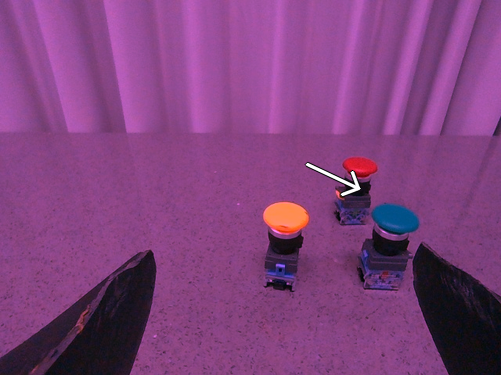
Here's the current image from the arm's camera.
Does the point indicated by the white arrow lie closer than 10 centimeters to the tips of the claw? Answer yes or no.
No
